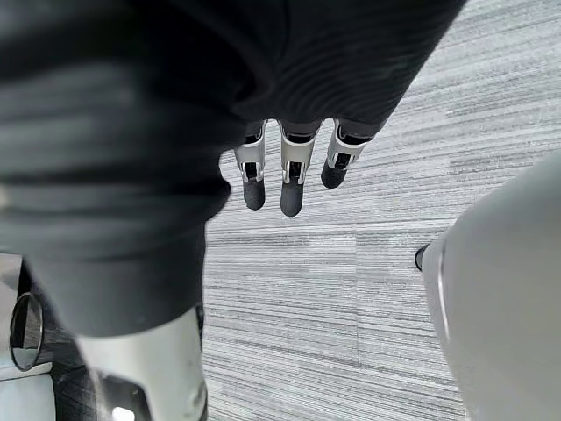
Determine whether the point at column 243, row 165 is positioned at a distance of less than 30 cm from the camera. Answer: yes
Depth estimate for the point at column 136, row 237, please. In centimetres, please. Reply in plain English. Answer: The z-distance from the camera to the point at column 136, row 237 is 4.9 cm.
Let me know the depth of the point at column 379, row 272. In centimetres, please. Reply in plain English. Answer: In this image, the depth of the point at column 379, row 272 is roughly 54.1 cm.
